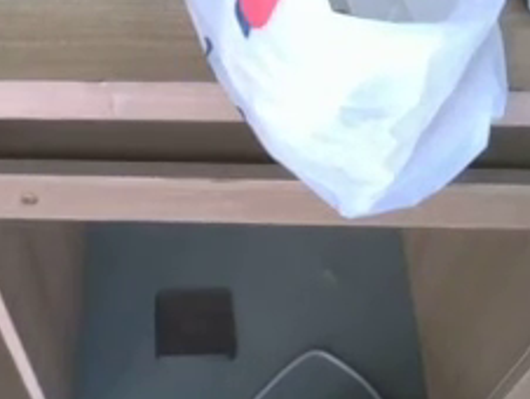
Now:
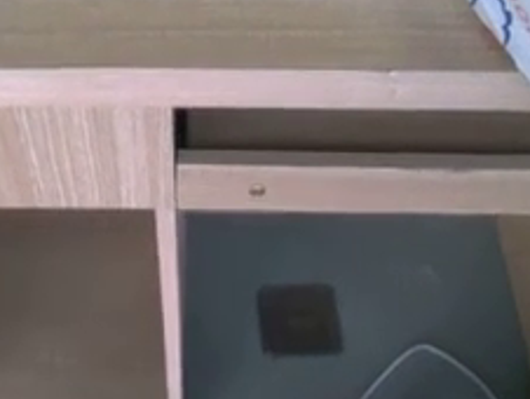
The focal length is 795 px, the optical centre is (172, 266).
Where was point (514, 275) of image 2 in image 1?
[413, 282]
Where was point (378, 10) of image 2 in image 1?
[109, 20]
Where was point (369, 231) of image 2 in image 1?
[273, 236]
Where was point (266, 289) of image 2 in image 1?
[164, 294]
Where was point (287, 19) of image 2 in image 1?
[15, 30]
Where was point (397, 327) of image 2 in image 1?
[292, 333]
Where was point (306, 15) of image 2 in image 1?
[35, 25]
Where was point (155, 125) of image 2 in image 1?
out of view
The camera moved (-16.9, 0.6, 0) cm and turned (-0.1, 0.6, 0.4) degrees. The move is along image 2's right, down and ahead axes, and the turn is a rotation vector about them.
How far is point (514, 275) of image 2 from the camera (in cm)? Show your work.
In image 1: (413, 282)
Lens distortion: small
With the camera's turn undone = (413, 282) rotated by (0.1, -0.6, -0.4) degrees = (404, 279)
Disparity in x = 404 - 514 = -110 px
Pixels from centre = 404 - 172 = 232 px
Depth = (focal length * move right - pixels from centre * move ahead) / disparity = (795 * (-16.9) - 232 * 0) / (-110) = (-13435.5 - 0) / (-110) = -13435.5 / (-110) = 122.1 cm
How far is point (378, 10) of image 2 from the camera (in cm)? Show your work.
In image 1: (109, 20)
Lens distortion: small
With the camera's turn undone = (109, 20) rotated by (0.1, -0.6, -0.4) degrees = (99, 19)
Disparity in x = 99 - 378 = -279 px
Pixels from centre = 99 - 172 = -73 px
Depth = (focal length * move right - pixels from centre * move ahead) / disparity = (795 * (-16.9) - (-73) * 0) / (-279) = (-13435.5 - 0) / (-279) = -13435.5 / (-279) = 48.2 cm
